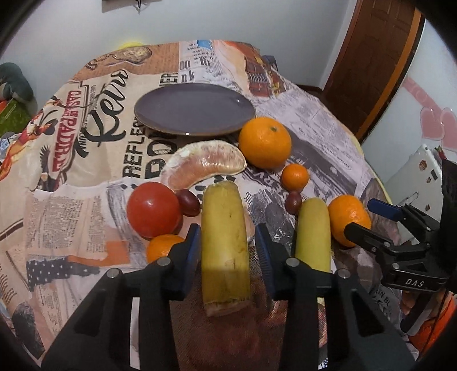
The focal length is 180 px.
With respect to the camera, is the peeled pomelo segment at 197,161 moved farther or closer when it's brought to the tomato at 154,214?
Closer.
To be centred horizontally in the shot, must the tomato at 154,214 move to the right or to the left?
Right.
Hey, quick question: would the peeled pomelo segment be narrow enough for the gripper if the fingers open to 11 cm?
Yes.
